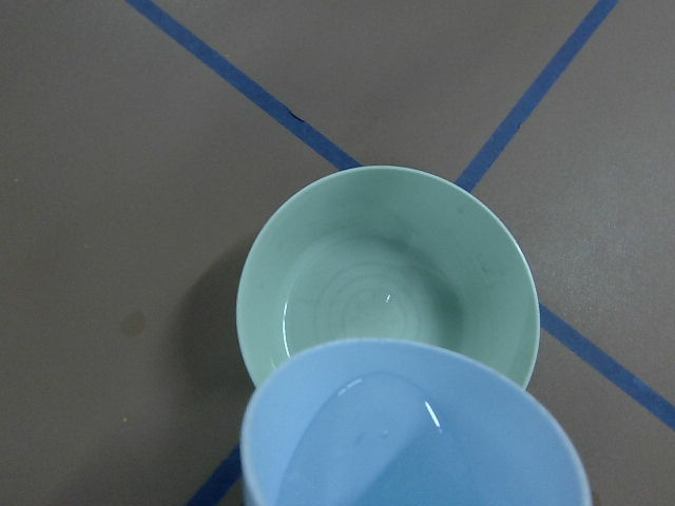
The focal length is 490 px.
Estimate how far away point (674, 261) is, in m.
0.25
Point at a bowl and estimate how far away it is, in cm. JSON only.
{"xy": [378, 252], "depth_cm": 23.6}
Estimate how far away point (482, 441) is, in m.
0.15
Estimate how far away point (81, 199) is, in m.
0.24
